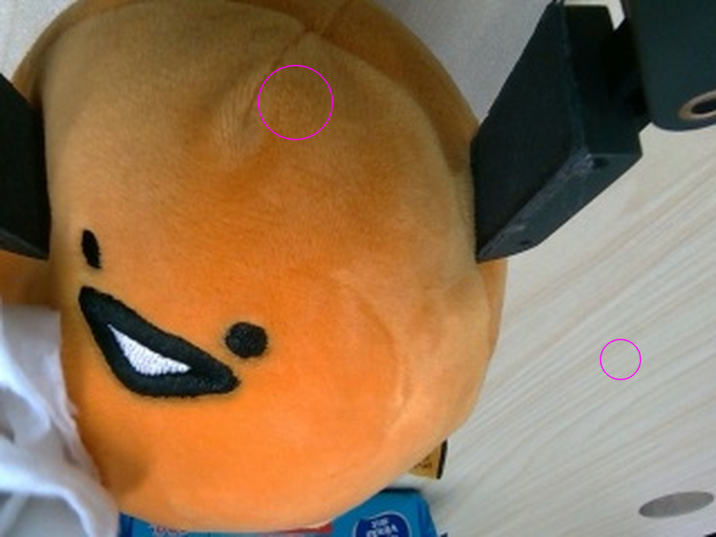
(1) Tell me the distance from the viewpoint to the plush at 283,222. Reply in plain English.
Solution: About 7.3 cm.
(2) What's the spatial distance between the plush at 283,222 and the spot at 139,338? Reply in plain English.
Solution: Roughly 2.8 cm in a straight line.
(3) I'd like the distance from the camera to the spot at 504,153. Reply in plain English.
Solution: The depth is 7.7 cm.
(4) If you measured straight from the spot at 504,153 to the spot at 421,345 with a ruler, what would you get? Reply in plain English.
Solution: Estimated: 3.2 cm.
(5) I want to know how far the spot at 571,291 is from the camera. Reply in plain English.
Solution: 20.9 cm.
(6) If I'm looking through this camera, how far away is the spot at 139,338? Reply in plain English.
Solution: I'd say 7.1 cm.
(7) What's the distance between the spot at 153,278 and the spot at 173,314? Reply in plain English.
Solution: About 0.8 cm apart.
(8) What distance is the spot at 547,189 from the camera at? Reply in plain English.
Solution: Around 6.6 cm.
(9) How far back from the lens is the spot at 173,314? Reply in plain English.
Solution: 7.1 cm from the camera.
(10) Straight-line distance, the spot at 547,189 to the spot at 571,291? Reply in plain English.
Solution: Roughly 15.7 cm in a straight line.
